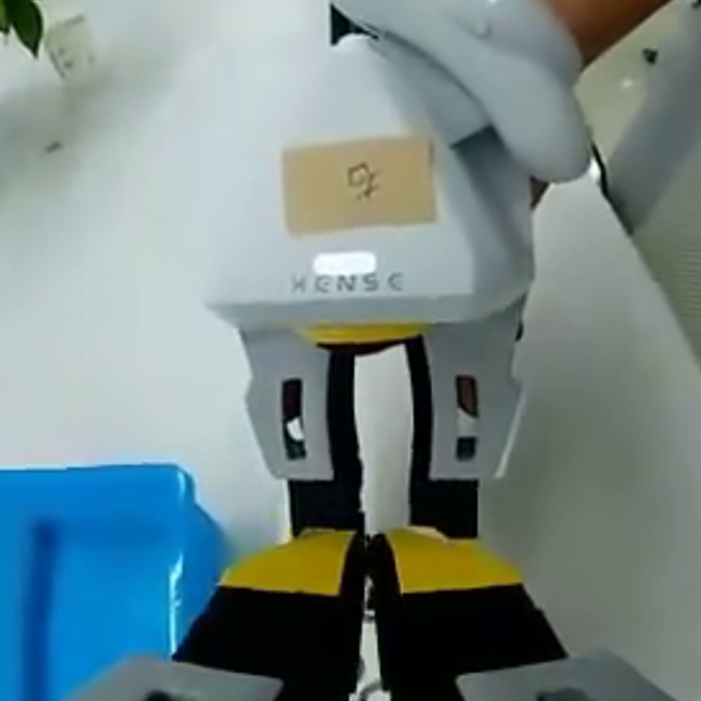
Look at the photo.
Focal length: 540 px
Q1. How far does the blue container @ x=88, y=568 sit from the tan sticker @ x=350, y=183?
A) 5.9 centimetres B) 23.7 centimetres C) 11.9 centimetres
A1. B) 23.7 centimetres

Q2. What's the span of the tan sticker along its longest direction?
A) 0.3 centimetres B) 0.6 centimetres C) 1.2 centimetres D) 2.5 centimetres
A2. D) 2.5 centimetres

Q3. How wide is the tan sticker from the gripper's point of view?
A3. 1.4 centimetres

Q4. Which is more close to camera, the blue container or the tan sticker?
A) the tan sticker B) the blue container
A4. A) the tan sticker

